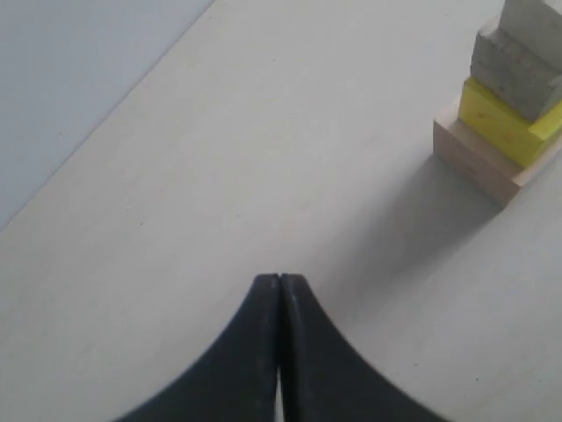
I'm checking: pixel (473, 99) further than 60 centimetres from the camera? (yes/no)
Answer: No
How far off is pixel (231, 240) from whoever took this picture? Reply in plain English.
Answer: 46.0 centimetres, roughly.
Okay, pixel (423, 363) versus pixel (299, 90): which one's closer to the camera? Reply in plain English.
Answer: I'd say pixel (423, 363).
Is pixel (360, 256) nearer the camera than pixel (512, 143) is? (yes/no)
Answer: No
